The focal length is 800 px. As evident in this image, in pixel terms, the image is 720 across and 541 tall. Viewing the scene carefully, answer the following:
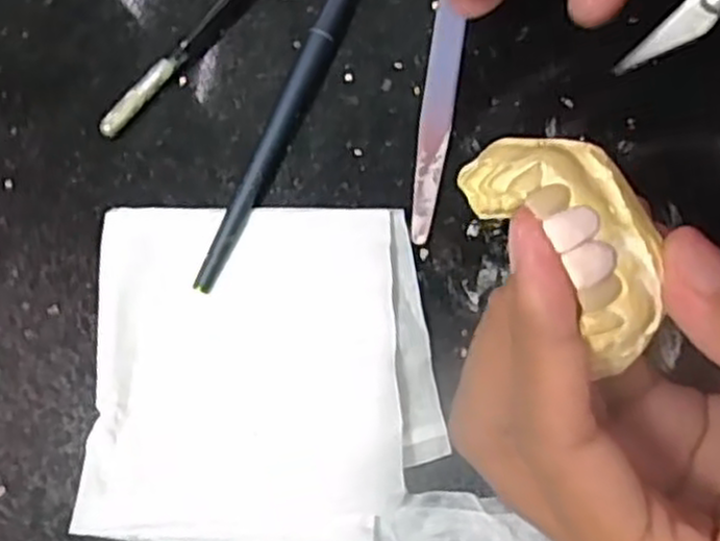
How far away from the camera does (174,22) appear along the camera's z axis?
24.7cm

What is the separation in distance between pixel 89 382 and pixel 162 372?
25mm

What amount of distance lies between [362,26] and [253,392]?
0.12m

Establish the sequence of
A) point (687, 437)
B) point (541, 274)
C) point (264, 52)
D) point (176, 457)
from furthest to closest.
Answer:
1. point (264, 52)
2. point (176, 457)
3. point (687, 437)
4. point (541, 274)

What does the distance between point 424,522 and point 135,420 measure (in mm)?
83

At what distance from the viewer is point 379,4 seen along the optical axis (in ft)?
0.80

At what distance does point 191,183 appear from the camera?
239 millimetres

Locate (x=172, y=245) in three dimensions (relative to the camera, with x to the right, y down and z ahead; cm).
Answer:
(-5.4, -0.7, 23.0)

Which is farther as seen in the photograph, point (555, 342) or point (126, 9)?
point (126, 9)

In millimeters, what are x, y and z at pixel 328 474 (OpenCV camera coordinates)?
(-8, 54, 216)

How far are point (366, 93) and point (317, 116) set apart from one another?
16 mm

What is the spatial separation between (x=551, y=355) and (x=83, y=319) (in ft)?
0.47

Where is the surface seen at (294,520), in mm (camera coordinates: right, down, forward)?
(-17, 66, 215)

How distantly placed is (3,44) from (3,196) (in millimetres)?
49

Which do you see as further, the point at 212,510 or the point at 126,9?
the point at 126,9

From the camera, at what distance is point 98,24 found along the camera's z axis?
0.810ft

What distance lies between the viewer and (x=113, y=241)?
0.23 meters

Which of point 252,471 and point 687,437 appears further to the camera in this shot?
point 252,471

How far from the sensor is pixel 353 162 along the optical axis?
237 mm

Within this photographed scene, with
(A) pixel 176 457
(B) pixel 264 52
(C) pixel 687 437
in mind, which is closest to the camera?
(C) pixel 687 437

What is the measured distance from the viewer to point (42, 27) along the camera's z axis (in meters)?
0.25

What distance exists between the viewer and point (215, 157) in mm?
240

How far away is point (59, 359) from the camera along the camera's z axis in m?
0.23
